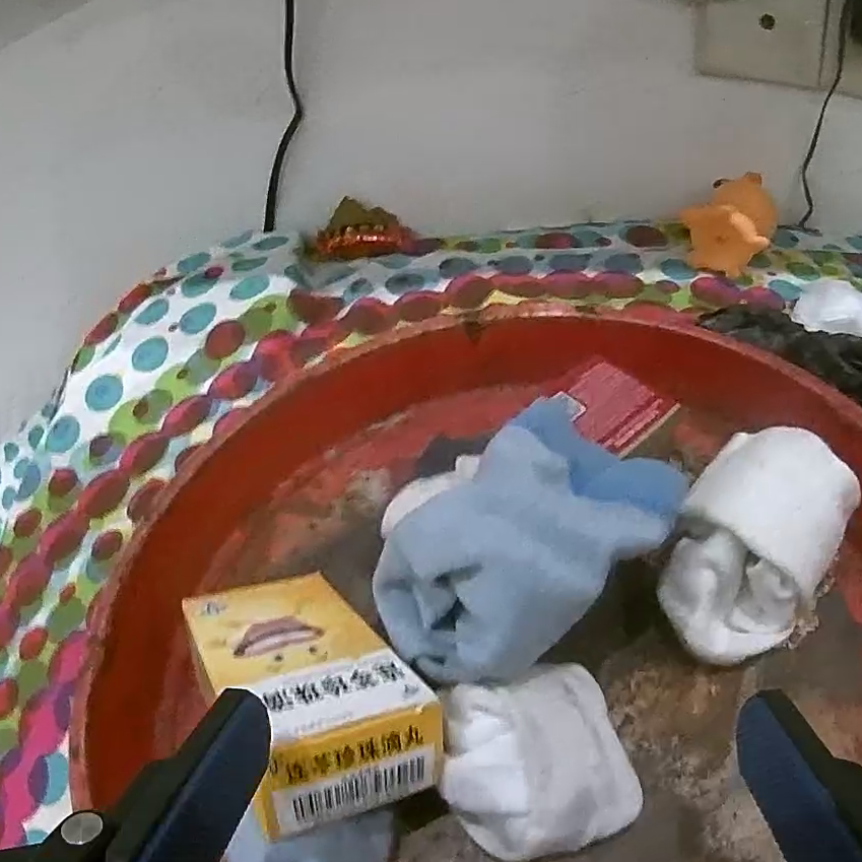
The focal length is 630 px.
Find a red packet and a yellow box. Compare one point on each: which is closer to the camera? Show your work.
Red packet: at (623, 401), depth ≈ 22.6 cm
Yellow box: at (313, 698), depth ≈ 14.4 cm
Comparison: 14.4 < 22.6
Answer: yellow box
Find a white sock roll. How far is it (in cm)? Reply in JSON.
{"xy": [760, 544], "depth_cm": 18.6}
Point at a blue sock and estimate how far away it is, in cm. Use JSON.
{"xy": [506, 544], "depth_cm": 16.0}
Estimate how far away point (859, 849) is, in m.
0.063
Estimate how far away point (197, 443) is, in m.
0.290
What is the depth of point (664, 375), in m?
0.276
